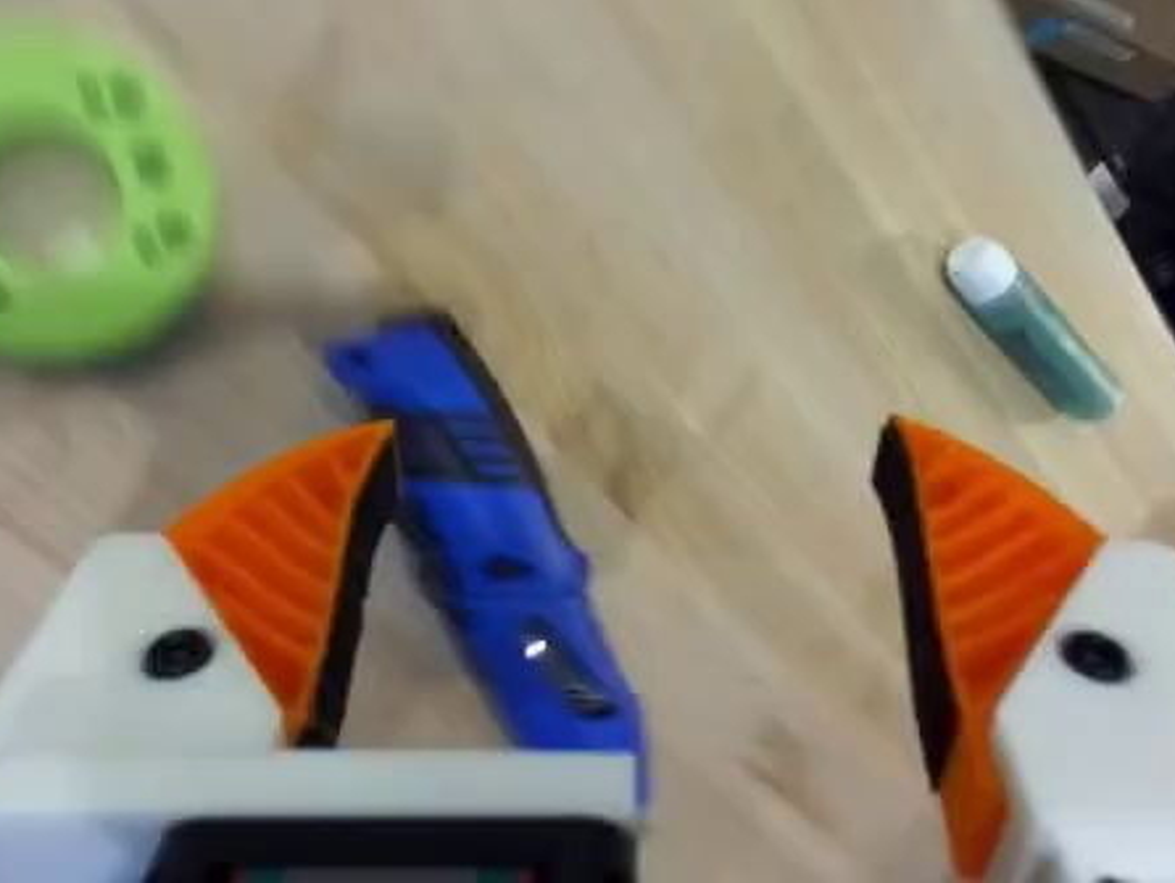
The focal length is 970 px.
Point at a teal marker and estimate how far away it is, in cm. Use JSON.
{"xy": [1031, 330], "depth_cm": 47.6}
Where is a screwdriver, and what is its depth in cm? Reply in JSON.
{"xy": [486, 554], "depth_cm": 32.3}
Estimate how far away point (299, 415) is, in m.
0.323
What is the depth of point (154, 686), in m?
0.113
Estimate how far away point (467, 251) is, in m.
0.347
